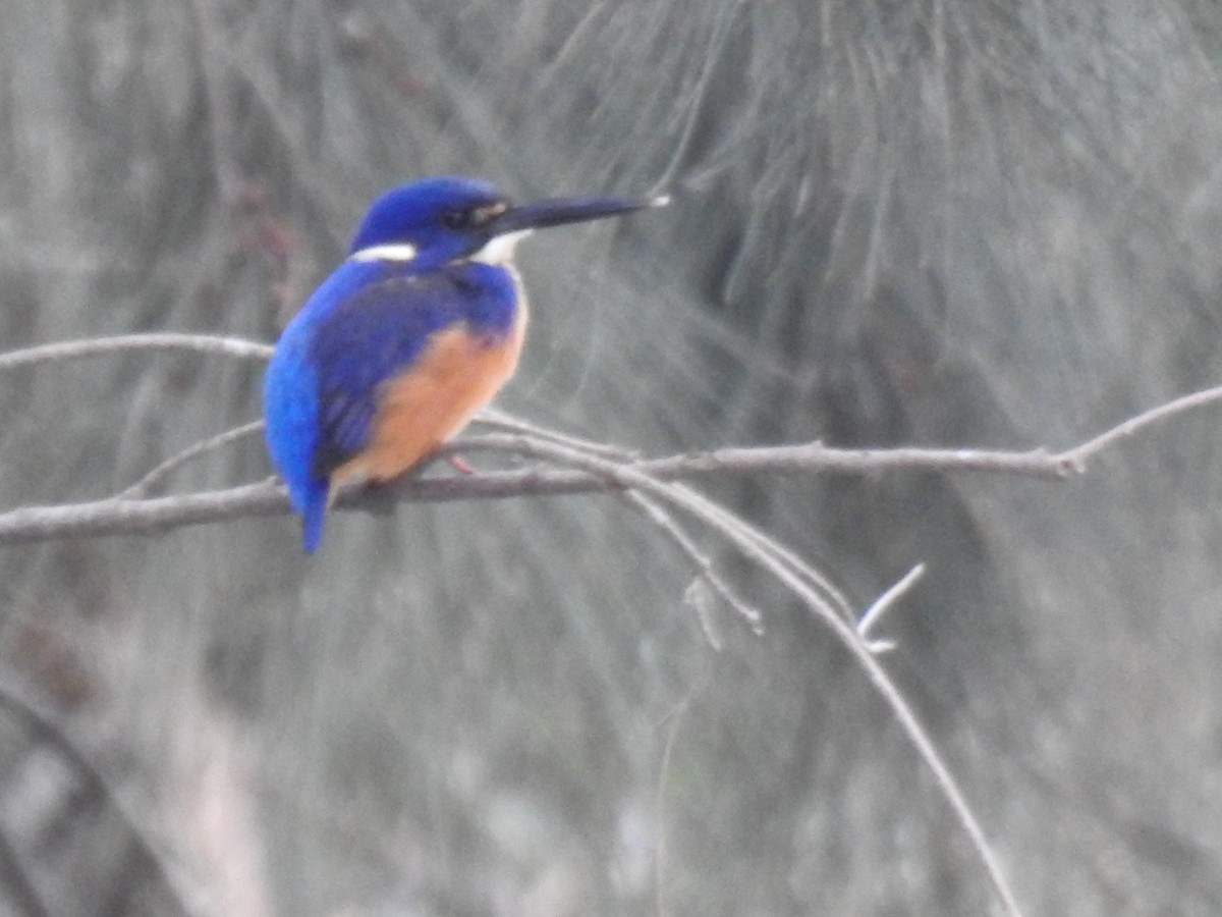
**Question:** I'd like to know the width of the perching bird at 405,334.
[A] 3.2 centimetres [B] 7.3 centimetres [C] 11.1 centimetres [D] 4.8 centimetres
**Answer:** [D]

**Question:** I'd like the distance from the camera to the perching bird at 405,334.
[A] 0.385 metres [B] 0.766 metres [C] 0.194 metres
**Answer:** [B]

